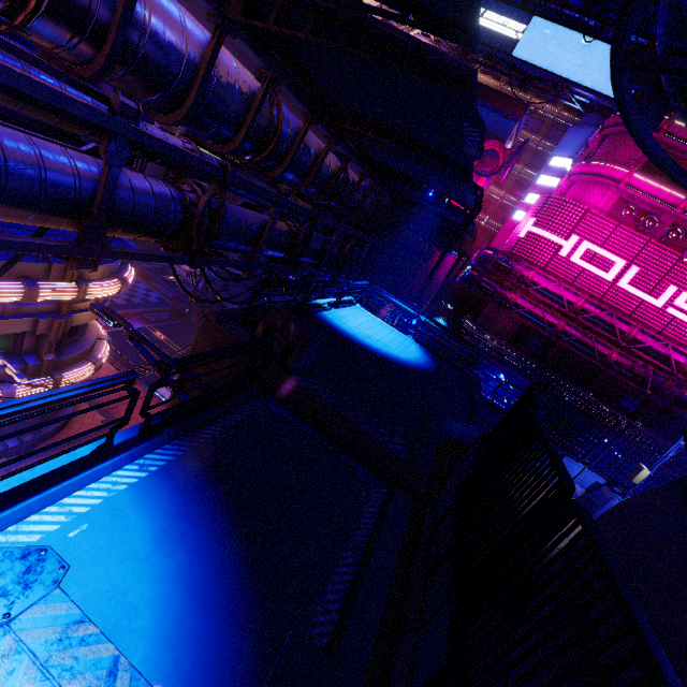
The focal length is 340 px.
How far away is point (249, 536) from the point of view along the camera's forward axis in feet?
14.6

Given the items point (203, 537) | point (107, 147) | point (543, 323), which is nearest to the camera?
point (203, 537)

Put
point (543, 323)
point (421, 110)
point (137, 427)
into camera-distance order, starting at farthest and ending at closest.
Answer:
1. point (543, 323)
2. point (421, 110)
3. point (137, 427)

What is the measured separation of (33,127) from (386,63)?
40.1ft

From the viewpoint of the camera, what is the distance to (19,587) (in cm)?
296

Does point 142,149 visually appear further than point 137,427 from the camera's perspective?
Yes

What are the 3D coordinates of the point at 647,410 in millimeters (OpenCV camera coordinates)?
(29983, 6610, 33844)

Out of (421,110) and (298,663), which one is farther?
(421,110)

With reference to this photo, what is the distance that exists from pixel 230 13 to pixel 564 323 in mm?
35165

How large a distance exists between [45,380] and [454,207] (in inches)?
733

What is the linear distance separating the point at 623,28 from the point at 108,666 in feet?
33.4

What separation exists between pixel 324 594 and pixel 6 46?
8.27m

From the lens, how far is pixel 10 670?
257cm

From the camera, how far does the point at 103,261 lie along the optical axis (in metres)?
14.9

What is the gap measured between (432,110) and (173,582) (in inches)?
305

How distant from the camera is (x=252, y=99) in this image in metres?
7.46

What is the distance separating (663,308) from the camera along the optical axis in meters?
30.9

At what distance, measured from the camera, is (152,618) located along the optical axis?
3258 millimetres

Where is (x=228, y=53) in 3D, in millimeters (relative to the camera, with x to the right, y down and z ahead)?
(-2295, -5775, 6832)

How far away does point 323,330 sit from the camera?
35.8 ft

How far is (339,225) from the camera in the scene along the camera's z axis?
567 inches

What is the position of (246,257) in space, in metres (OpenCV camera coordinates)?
(-3.39, -3.01, 11.98)
